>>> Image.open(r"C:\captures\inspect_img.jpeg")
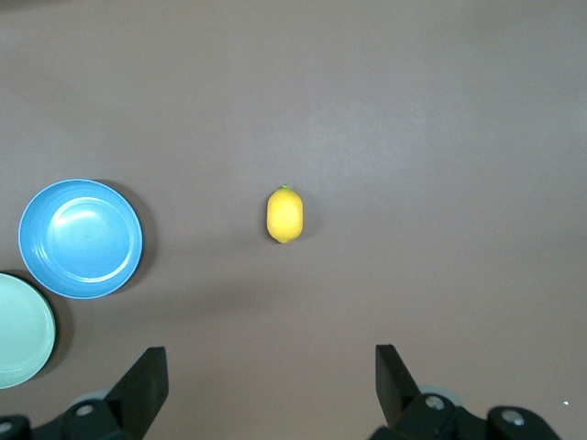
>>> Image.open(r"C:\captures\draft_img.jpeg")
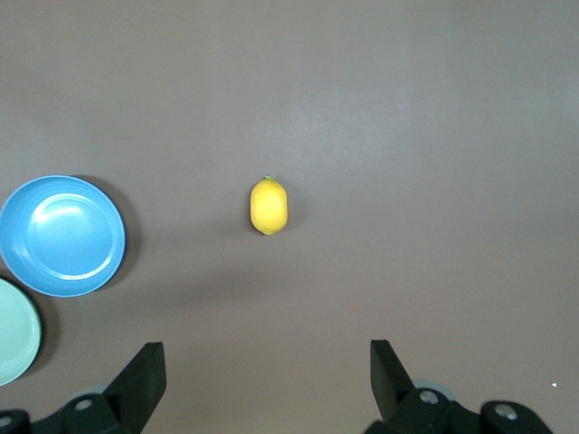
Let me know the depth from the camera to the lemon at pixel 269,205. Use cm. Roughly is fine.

The lemon at pixel 269,205 sits about 53 cm away.

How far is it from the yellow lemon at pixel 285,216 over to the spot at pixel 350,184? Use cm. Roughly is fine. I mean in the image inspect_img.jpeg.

I'd say 13 cm.

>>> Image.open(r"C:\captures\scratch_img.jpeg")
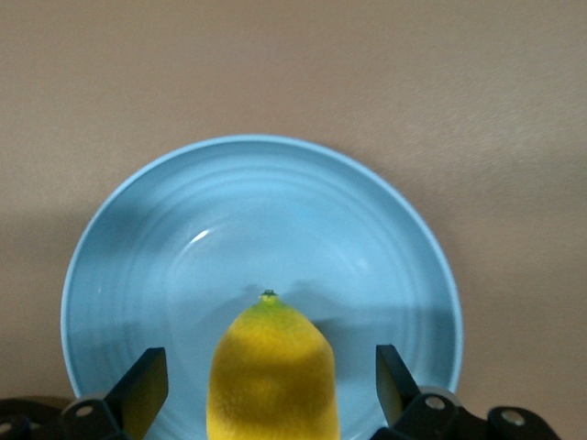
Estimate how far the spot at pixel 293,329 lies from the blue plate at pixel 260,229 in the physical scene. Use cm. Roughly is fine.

It comes to 6 cm.

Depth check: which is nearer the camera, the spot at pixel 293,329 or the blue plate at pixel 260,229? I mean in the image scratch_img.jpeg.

The spot at pixel 293,329 is in front.

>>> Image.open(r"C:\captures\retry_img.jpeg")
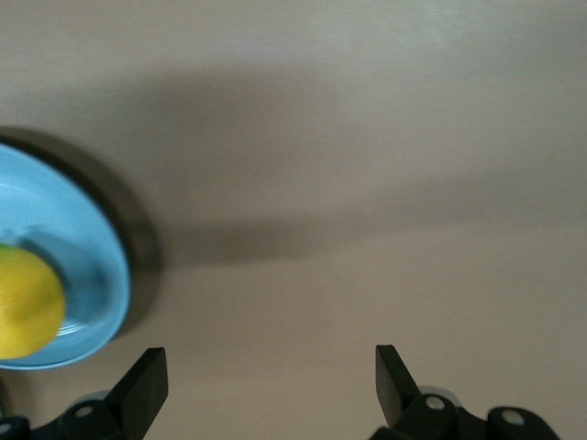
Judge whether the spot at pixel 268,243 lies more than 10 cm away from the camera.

Yes.

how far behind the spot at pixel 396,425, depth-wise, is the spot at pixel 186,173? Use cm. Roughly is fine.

17 cm.

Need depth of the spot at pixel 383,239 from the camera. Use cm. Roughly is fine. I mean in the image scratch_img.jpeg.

Roughly 18 cm from the viewpoint.

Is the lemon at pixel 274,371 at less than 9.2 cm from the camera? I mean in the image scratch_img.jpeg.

No.

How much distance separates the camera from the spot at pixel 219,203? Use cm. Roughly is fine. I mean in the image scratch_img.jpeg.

Maybe 18 cm.

